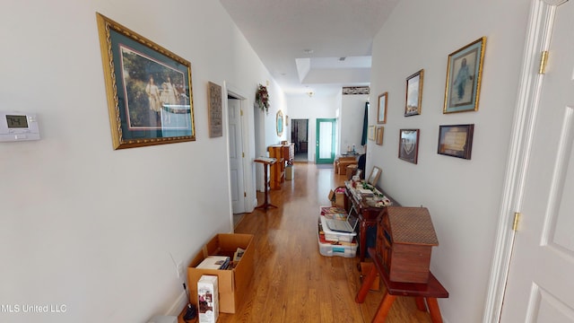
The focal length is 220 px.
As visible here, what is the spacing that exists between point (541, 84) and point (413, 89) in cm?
112

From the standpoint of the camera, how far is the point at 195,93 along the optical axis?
1.97 m

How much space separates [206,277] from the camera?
1664 mm

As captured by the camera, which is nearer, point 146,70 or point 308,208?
point 146,70

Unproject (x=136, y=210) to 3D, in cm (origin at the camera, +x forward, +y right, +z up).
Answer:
(132, -92, -30)

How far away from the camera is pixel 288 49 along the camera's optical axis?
3791 millimetres

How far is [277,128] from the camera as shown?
22.2 ft

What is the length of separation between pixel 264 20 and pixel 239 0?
1.63ft

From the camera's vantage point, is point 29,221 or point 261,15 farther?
point 261,15

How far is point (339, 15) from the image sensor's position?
8.64 ft

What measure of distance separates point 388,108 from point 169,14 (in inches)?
95.9

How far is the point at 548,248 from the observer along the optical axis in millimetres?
909

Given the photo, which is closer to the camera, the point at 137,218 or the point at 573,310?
the point at 573,310

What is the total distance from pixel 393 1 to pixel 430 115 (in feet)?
4.85

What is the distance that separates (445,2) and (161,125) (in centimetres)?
222

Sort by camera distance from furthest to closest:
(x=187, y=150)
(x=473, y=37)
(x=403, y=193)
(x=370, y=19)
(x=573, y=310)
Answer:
(x=370, y=19) > (x=403, y=193) > (x=187, y=150) > (x=473, y=37) > (x=573, y=310)

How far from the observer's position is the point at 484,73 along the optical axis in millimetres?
1222

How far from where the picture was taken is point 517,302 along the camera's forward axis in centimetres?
104

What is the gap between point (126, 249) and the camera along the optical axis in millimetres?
1250

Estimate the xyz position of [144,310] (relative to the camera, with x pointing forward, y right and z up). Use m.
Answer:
(1.40, -0.92, -0.97)

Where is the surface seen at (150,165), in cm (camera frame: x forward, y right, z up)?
(142, -91, -3)

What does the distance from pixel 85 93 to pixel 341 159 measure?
6.86 metres

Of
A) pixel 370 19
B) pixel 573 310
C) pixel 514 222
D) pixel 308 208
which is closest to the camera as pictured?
pixel 573 310
